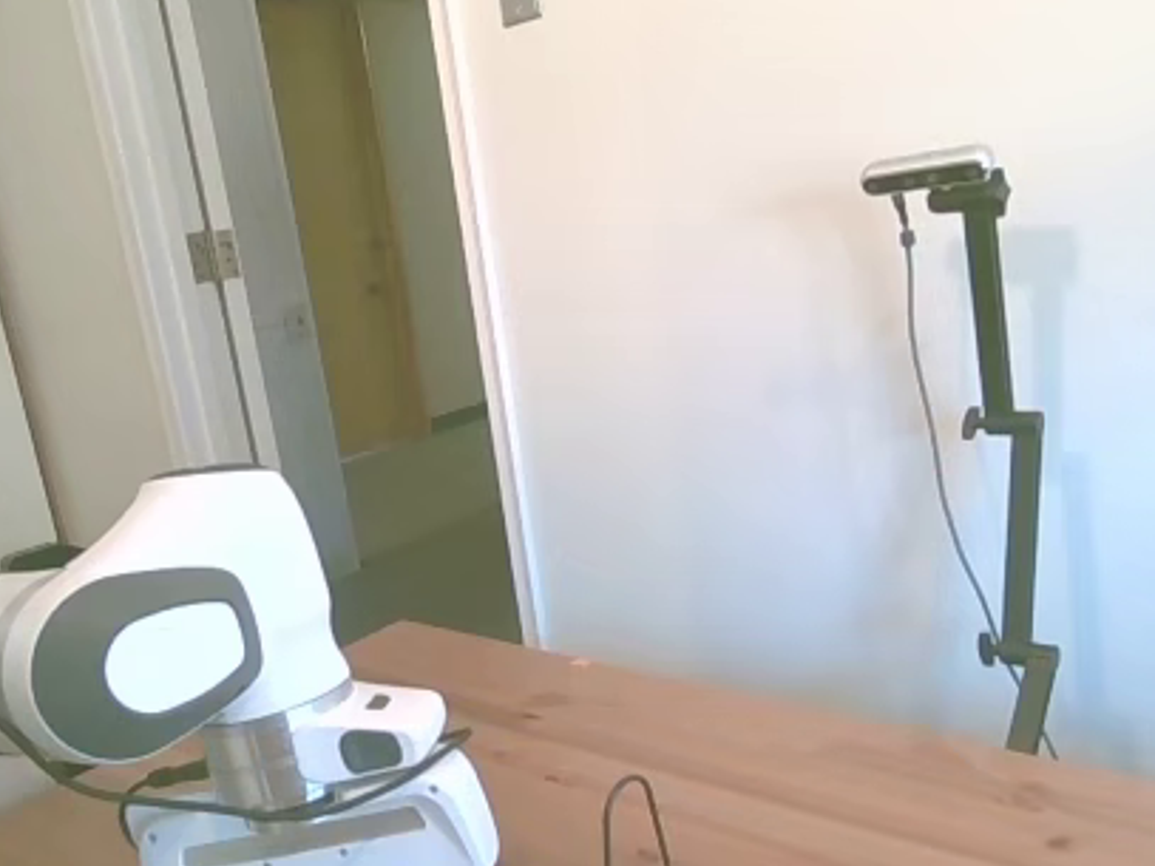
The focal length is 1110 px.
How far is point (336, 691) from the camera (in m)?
0.597
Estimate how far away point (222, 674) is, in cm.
53.1
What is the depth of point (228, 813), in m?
0.611
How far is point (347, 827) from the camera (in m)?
0.608
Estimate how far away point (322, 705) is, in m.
0.588
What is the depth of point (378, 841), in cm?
60.5
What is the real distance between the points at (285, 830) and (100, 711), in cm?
15.7
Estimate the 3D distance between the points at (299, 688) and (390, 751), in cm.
5.8
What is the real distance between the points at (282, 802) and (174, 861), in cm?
8.2
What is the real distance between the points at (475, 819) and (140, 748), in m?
0.180
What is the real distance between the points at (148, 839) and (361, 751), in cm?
14.3
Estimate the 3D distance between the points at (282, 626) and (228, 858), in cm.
14.5
